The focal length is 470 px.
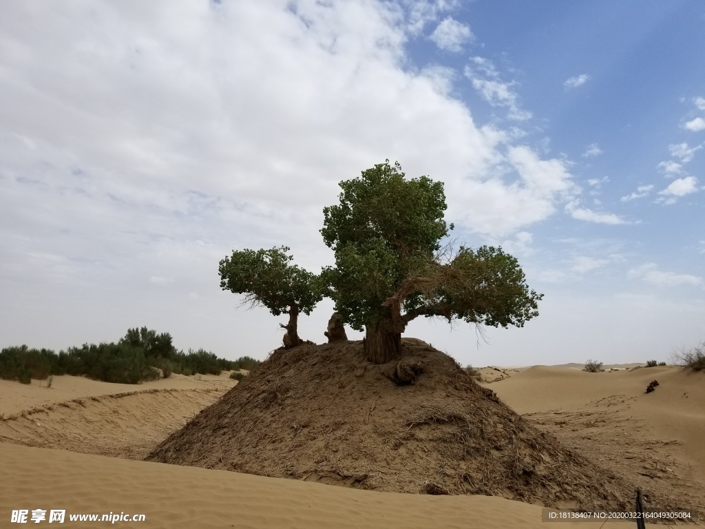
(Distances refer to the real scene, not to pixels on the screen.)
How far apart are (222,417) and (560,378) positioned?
22118mm

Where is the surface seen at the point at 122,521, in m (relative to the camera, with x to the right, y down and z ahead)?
(-3.03, 3.40, 6.26)

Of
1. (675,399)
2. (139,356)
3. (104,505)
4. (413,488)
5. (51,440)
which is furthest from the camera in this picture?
(139,356)

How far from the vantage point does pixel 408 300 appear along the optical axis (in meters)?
12.4

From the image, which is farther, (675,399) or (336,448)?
(675,399)

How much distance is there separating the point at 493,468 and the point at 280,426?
484 centimetres

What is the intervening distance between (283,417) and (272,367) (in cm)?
326

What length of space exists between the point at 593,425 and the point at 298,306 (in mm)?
12587

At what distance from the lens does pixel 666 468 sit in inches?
503

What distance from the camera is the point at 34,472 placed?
8.27 metres

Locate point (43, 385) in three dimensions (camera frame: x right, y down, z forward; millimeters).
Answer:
(-13947, 5445, 21359)

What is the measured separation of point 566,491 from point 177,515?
7.25m

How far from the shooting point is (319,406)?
11.5 meters

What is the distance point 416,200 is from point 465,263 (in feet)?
7.55

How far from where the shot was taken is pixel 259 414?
40.0 feet

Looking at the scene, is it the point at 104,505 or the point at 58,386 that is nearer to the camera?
the point at 104,505

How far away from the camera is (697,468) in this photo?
506 inches

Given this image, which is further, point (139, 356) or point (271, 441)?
point (139, 356)

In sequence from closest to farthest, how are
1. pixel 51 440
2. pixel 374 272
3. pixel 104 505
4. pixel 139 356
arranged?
pixel 104 505 < pixel 374 272 < pixel 51 440 < pixel 139 356

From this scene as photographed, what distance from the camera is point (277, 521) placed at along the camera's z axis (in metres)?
6.57

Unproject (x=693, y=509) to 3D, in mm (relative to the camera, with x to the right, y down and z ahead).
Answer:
(7113, 5104, 9883)

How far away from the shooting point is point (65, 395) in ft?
67.0

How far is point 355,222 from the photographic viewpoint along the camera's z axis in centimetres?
1305
